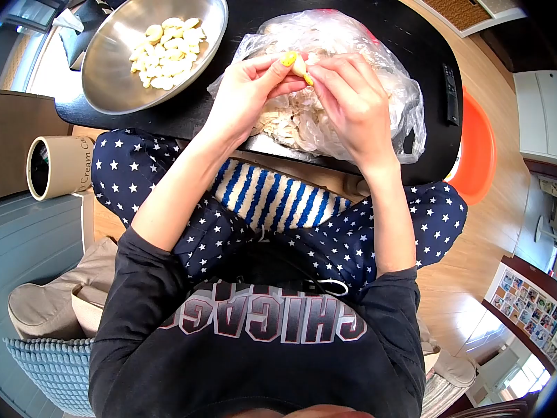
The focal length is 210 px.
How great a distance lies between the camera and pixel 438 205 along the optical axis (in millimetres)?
295

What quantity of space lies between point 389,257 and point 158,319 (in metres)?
0.32

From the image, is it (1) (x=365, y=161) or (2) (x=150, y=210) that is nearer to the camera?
(1) (x=365, y=161)

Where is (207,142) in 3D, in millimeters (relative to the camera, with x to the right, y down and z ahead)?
(-67, -64, 190)

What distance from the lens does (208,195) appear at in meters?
0.40

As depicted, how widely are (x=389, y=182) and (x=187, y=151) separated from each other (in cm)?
21.8

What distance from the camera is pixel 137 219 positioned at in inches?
9.52

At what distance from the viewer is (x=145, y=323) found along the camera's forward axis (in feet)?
0.60

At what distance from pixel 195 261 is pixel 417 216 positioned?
402 millimetres

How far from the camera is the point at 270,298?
0.790 ft

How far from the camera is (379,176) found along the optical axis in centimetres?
21.1

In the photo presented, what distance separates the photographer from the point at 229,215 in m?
0.42

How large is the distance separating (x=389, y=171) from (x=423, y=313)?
4.107 feet

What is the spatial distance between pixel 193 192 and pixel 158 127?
6.63 inches

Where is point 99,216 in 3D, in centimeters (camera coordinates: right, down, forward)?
(-81.2, 2.5, 72.0)

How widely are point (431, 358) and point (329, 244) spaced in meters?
0.68

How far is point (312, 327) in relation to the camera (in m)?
0.22

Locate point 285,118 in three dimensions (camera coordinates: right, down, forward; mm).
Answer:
(11, -133, 294)

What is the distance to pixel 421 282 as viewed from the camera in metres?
0.90
